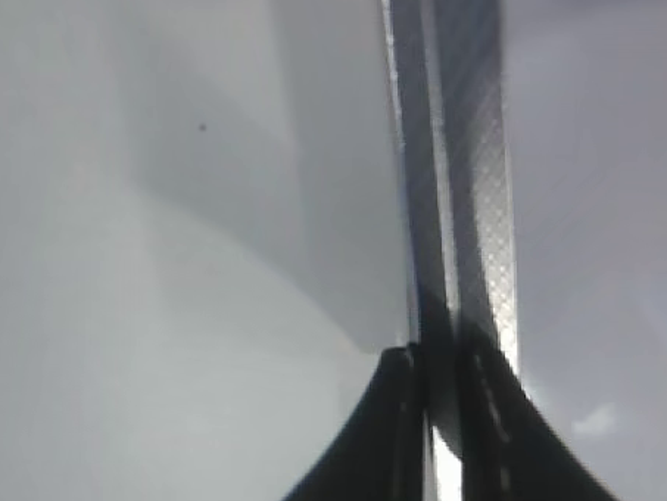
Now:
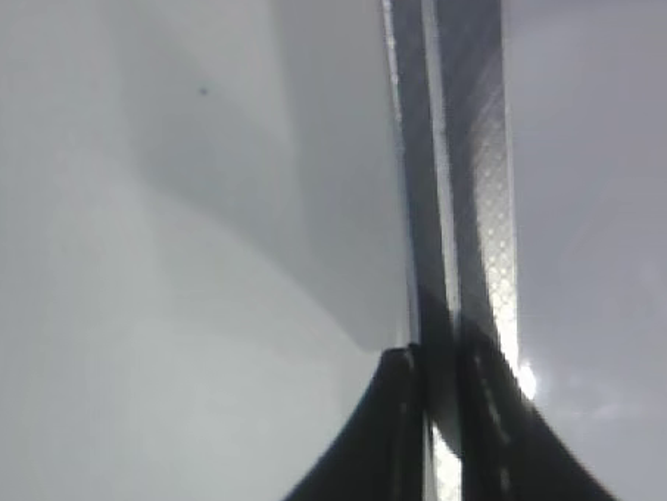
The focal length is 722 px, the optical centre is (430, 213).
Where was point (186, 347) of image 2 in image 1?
[184, 375]
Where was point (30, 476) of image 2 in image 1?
out of view
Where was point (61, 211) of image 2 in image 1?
[61, 242]
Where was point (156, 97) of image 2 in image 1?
[156, 131]
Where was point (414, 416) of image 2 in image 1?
on the gripper
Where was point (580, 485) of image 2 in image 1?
on the gripper
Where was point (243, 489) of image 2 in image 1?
out of view
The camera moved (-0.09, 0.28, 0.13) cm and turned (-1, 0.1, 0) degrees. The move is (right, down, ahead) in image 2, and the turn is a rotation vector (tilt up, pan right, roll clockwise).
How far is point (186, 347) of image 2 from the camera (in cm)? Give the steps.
In image 1: (184, 375)
Lens distortion: small
With the camera's turn undone = (184, 375) rotated by (1, -0.1, 0) degrees = (184, 362)
Shift in y = 362 - 347 = 15 px
Pixels from centre = 362 - 213 = 149 px
Depth = (focal length * move down - pixels from centre * move ahead) / shift = (722 * 0.28 - 149 * 0.13) / 15 = (202.16 - 19.37) / 15 = 182.79 / 15 = 12.2 cm
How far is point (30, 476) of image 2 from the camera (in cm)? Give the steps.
In image 1: out of view, so can't triangulate
Depth ≈ 13.2 cm
